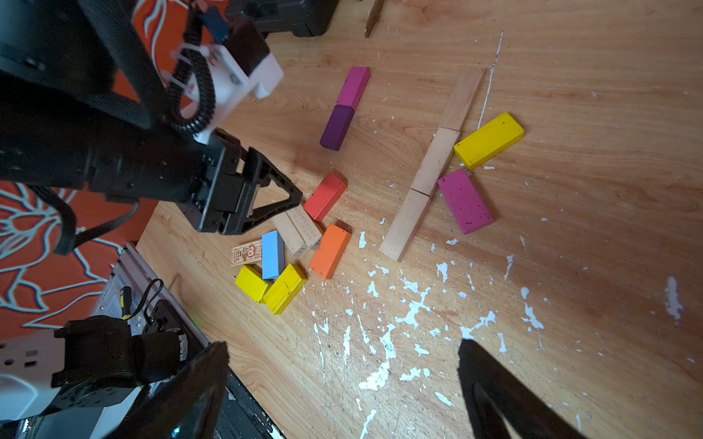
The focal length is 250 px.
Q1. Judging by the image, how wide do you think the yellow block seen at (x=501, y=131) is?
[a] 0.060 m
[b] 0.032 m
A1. b

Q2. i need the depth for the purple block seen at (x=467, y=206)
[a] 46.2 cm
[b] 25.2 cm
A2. b

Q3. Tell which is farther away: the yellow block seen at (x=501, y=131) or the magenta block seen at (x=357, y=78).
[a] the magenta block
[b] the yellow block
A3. a

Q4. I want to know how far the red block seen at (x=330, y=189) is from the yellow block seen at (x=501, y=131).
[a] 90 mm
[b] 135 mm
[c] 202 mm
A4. c

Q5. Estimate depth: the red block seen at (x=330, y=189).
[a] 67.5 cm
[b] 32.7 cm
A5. b

